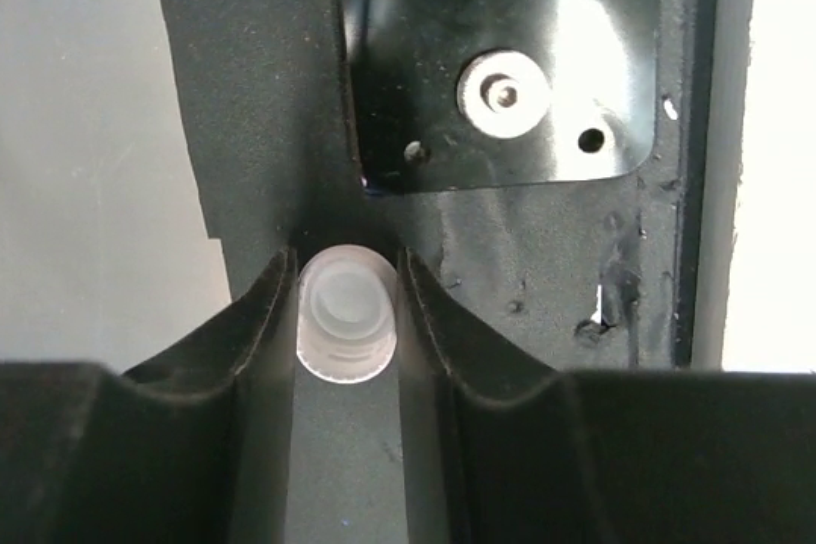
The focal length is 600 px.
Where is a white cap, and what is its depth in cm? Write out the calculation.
Position in the image: (347, 285)
Edges: (346, 246), (346, 382)
Span in the image = 382 − 246 = 136 px
Actual span ≈ 3.2 cm
Depth = focal length × actual span / span in the image = 600 × 3.2 / 136 = 14.1 cm
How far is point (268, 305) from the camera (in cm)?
10.3
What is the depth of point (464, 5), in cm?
13.3
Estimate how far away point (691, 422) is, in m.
0.032
